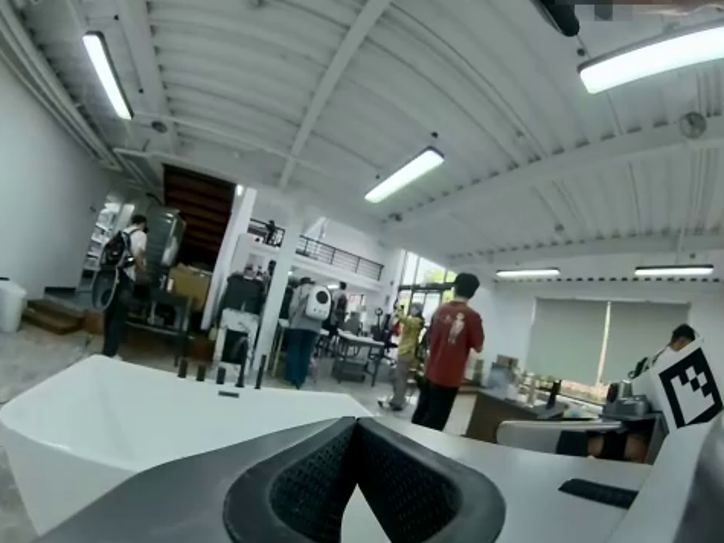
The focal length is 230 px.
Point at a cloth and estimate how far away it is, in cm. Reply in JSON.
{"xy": [458, 327], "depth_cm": 157.5}
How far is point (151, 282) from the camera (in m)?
2.70
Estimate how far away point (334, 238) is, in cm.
641.9
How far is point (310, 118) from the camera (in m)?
1.79
